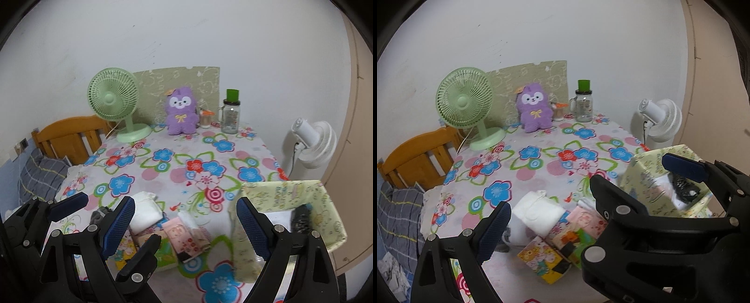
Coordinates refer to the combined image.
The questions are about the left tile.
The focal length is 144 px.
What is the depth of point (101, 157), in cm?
49.8
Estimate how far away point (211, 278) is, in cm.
17.7
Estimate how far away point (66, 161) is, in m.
0.792
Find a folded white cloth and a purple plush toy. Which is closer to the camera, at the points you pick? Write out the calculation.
Folded white cloth: at (146, 211), depth ~ 27.1 cm
Purple plush toy: at (181, 112), depth ~ 56.6 cm
Depths: 27.1 < 56.6
Answer: folded white cloth
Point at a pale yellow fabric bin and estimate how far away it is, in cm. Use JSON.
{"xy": [286, 207], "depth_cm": 23.8}
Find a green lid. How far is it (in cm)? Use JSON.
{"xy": [232, 95], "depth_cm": 50.1}
